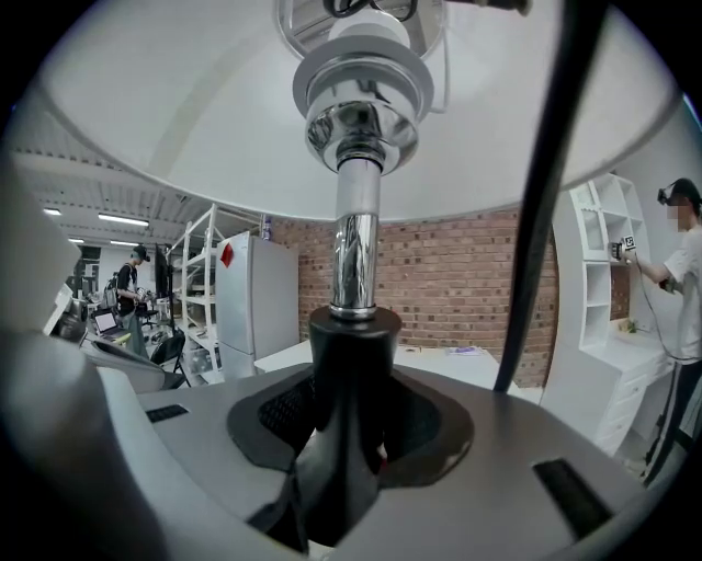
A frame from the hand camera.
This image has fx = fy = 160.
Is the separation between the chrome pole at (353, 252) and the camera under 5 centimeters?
nope
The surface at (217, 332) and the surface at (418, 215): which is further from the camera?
the surface at (217, 332)
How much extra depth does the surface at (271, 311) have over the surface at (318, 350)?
112.0 centimeters
